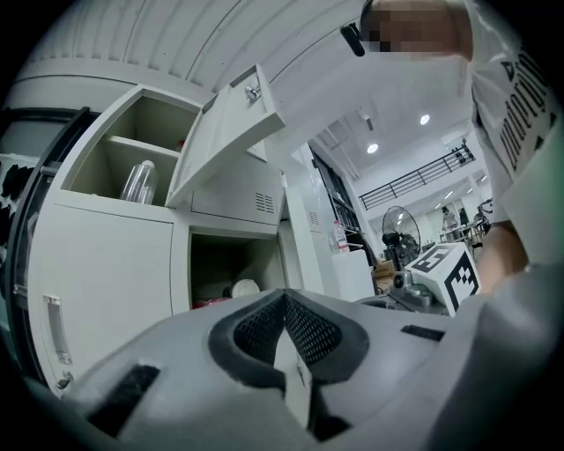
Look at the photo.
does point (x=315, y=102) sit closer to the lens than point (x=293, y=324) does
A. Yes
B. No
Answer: B
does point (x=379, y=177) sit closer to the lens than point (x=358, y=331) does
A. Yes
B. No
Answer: B
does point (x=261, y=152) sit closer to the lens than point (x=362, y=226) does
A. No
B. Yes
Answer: B
